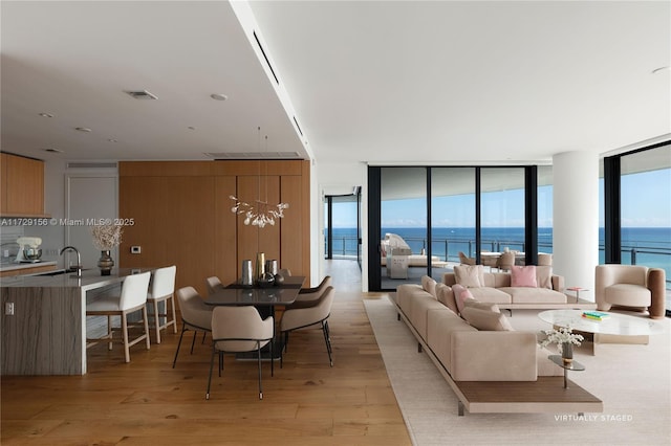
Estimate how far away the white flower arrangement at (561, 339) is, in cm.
298.6
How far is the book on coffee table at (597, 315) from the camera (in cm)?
424.6
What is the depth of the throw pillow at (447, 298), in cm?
451.2
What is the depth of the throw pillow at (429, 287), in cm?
517.4
